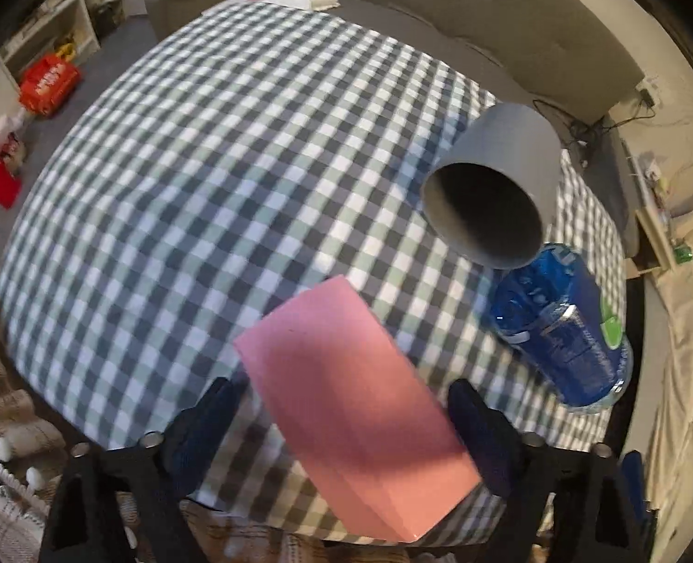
Input: Need the camera-distance difference: the checked tablecloth seen at 213,195 minus the pink hexagonal cup seen at 352,389. Round it.
Output: approximately 4 centimetres
Input: From where the camera sits, does the point at 138,418 lie nearer than the grey cup seen at 495,181? Yes or no?
Output: yes
Input: Can you estimate how far the point at 183,91 is from the checked tablecloth seen at 213,195? Round it.
Output: approximately 10 centimetres
Input: What is the direct line distance between the point at 138,418 and the grey cup seen at 495,181? Round it.
Output: approximately 27 centimetres
Input: From where the camera sits, does the point at 430,311 lie nearer than the point at 415,496? Yes or no?
Output: no
Input: Tell me how far into the scene the point at 183,91 sits, measured from the camera. Round it.
Output: approximately 14 centimetres
Input: Along the viewing direction, how far away is the point at 326,205? Round it.
Output: approximately 15 centimetres
